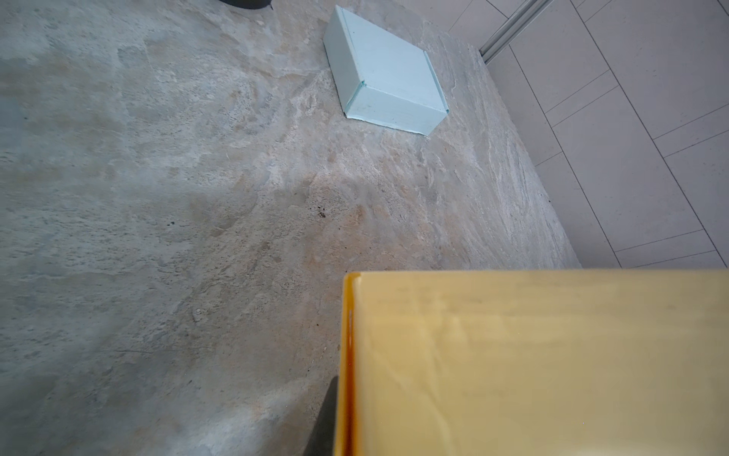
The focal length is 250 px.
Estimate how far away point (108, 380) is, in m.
0.133
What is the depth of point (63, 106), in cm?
16.1
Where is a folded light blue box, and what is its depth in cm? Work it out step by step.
Pixel: (388, 75)
Edge pixels: (326, 52), (446, 116)
Span in pixels = √((446 − 326)² + (116 − 52)²) = 136 px
Physical span ≈ 17.4 cm
Distance = focal length × physical span / span in pixels = 250 × 17.4 / 136 = 32.0 cm
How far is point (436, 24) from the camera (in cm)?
56.1
